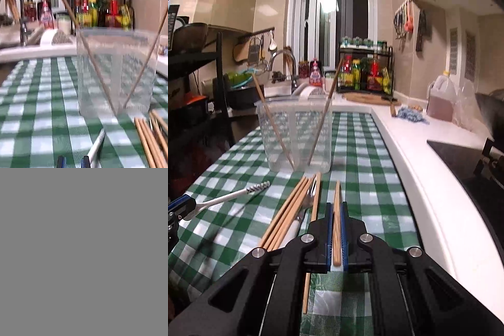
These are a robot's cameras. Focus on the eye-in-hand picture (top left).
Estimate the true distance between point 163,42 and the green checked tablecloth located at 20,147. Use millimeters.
Best guess: 910 millimeters.
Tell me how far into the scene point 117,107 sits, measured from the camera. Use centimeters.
Estimated at 33 centimeters.
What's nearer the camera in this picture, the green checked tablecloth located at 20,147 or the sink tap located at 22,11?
It's the green checked tablecloth.
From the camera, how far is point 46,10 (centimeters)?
116 centimeters, roughly.
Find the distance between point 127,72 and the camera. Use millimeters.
The depth is 310 millimeters.
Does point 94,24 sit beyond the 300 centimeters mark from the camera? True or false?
false
